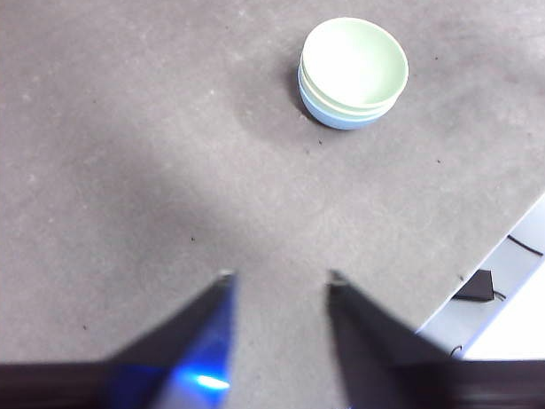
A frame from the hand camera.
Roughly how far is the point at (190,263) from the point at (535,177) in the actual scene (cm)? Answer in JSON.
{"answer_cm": 49.2}
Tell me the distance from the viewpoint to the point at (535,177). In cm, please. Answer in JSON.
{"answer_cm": 56.7}
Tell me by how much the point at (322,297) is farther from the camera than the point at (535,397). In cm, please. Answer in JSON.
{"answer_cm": 42.4}
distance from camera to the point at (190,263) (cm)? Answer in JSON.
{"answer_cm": 47.8}
